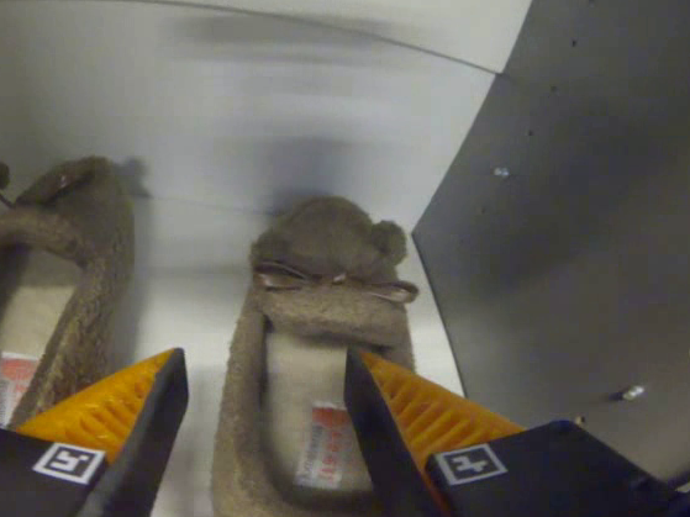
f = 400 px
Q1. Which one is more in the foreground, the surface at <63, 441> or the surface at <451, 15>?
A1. surface at <63, 441>

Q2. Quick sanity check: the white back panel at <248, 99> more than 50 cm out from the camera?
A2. No.

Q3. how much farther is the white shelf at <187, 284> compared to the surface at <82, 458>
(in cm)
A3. 15.3

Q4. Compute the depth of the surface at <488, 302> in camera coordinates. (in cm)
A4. 20.0

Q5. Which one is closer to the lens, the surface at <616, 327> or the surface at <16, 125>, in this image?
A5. surface at <616, 327>

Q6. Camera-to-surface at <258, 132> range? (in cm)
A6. 23.3

